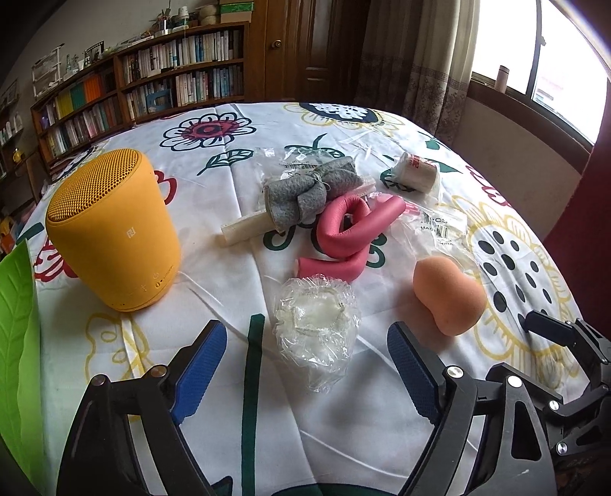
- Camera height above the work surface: 124mm
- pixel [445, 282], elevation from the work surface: 28mm
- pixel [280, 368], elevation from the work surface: 0mm
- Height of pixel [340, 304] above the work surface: 27mm
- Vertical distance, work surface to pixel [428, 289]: 18mm
